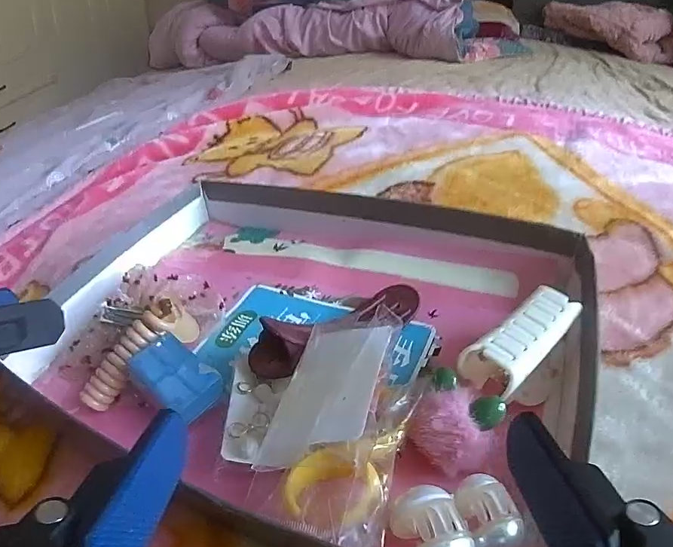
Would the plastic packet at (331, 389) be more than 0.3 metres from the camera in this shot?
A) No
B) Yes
A
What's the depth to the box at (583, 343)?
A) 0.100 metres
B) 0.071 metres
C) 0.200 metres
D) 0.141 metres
C
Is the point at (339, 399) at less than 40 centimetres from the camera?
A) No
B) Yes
B
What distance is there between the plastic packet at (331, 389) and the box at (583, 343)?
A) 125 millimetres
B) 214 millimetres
A
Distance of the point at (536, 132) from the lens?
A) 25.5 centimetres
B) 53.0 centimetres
B
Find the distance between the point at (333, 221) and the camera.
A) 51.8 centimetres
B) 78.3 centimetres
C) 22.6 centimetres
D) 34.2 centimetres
D
